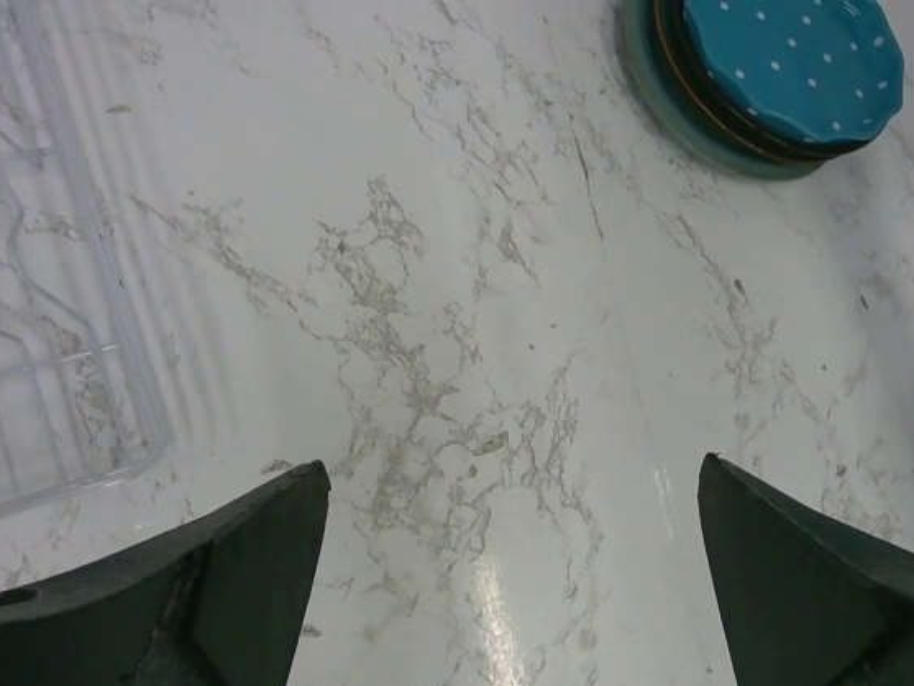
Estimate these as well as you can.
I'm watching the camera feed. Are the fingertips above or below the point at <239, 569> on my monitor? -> In the image, the fingertips are above the point at <239, 569>.
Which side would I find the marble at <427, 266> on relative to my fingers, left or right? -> Left.
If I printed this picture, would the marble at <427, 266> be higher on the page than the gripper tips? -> Yes.
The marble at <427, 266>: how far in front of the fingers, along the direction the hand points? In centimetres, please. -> The marble at <427, 266> is 24.7 centimetres ahead.
